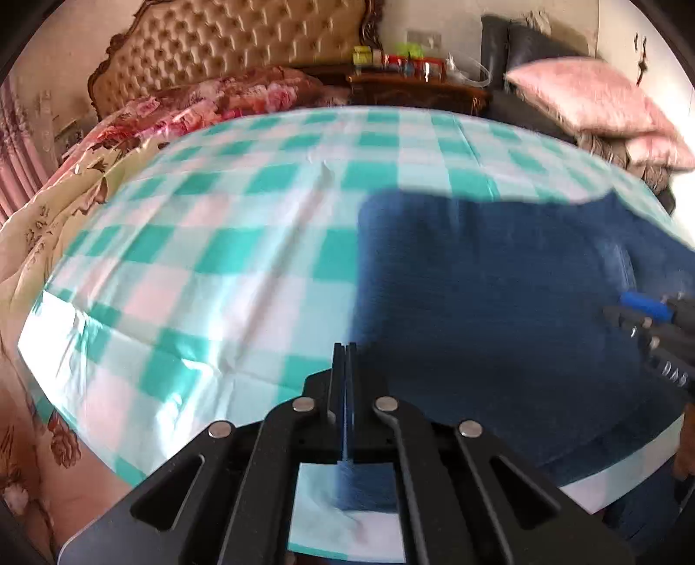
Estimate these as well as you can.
Query: Less than 10 inches between the lens and the spot at pixel column 133, row 340?
Result: Yes.
Query: How far from the camera would you say the spot at pixel column 341, row 439 is? In inches, please.
Result: 2.6 inches.
Query: Checking: how far is the spot at pixel column 361, row 407 from my camera right now? In inches, please.
Result: 3.1 inches.
Query: how far away is the spot at pixel column 306, row 283 from the camera in this shot
In inches, please.
Result: 7.4 inches.
Query: the camera and the spot at pixel column 150, row 369 more than 10 inches apart?
Result: No.
Query: How much distance separates the camera from the spot at pixel column 190, row 218? In inches, please.
Result: 9.9 inches.
Query: What distance is the spot at pixel column 293, row 132 from the camera at? In inches, please.
Result: 14.9 inches.
